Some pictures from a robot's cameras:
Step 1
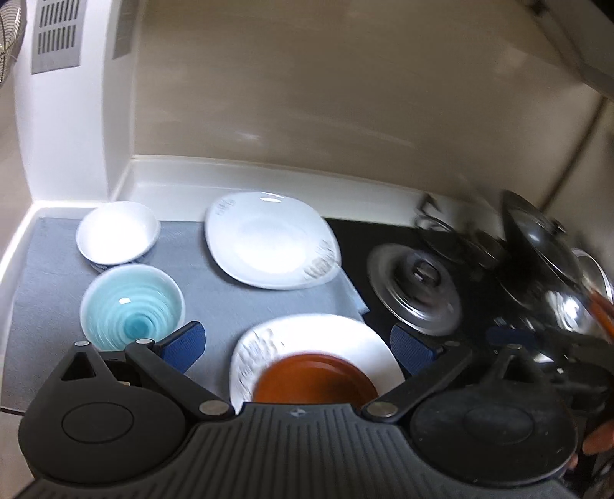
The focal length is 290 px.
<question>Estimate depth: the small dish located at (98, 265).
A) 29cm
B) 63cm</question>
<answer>A</answer>
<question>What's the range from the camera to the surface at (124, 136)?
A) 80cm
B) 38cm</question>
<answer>B</answer>
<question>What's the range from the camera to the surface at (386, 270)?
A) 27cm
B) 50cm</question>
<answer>B</answer>
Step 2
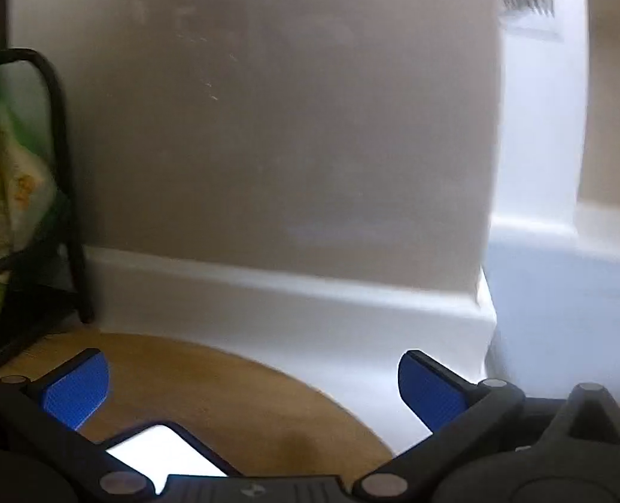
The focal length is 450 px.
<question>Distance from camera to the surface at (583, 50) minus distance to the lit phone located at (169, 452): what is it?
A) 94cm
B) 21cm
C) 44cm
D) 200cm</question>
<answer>B</answer>
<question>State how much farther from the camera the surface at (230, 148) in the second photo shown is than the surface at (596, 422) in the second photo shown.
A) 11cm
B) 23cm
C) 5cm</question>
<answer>B</answer>
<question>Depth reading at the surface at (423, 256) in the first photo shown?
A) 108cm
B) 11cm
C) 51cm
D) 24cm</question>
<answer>C</answer>
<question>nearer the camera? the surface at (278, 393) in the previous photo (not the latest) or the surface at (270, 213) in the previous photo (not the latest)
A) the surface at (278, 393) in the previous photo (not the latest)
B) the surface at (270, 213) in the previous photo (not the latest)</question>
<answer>A</answer>
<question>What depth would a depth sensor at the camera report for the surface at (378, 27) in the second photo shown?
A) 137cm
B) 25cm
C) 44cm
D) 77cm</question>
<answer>B</answer>
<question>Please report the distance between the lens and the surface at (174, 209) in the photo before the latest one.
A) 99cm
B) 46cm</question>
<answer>B</answer>
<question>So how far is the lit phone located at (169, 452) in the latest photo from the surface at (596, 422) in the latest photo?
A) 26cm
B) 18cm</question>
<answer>B</answer>
